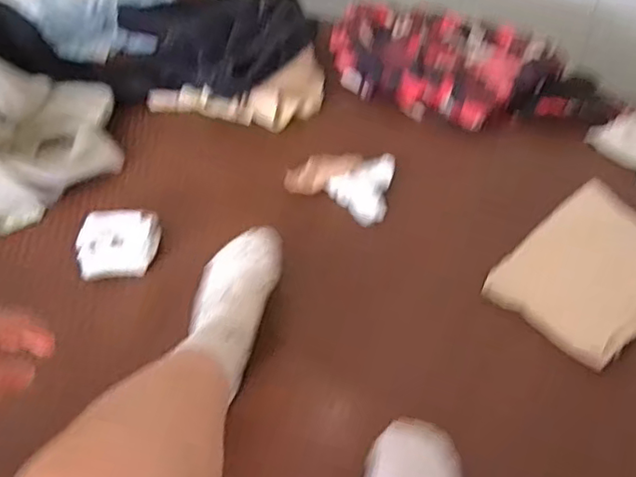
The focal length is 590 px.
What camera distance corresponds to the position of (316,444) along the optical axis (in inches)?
26.57

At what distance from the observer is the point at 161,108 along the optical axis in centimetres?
104.8

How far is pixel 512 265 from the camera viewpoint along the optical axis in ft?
2.44

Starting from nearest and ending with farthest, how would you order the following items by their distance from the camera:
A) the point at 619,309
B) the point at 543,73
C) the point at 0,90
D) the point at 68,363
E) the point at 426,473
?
the point at 426,473 → the point at 619,309 → the point at 68,363 → the point at 0,90 → the point at 543,73

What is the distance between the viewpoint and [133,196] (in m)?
0.95

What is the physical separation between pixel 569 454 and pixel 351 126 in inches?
25.06

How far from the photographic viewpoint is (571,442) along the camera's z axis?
0.63 metres

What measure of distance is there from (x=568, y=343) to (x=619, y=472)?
14.2 centimetres

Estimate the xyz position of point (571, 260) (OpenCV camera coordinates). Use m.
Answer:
(0.323, 0.028, 0.723)

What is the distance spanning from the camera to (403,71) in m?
1.00

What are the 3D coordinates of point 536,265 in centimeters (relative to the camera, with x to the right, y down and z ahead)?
(28.1, 3.5, 73.4)

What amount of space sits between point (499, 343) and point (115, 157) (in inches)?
25.23

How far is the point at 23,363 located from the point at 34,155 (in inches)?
24.63

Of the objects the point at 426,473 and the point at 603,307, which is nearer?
the point at 426,473

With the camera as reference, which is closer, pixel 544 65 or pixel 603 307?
pixel 603 307

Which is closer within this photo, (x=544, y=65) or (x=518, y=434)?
(x=518, y=434)

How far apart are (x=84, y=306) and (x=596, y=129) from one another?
79.1 cm

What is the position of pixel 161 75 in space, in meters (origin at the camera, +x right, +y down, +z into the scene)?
(-0.264, -0.279, 1.054)

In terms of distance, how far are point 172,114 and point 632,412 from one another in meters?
0.83

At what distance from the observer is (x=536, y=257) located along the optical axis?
742mm

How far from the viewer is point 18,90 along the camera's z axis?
923mm

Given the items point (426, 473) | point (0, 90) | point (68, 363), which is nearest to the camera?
point (426, 473)

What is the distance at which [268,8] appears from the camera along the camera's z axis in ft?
3.36
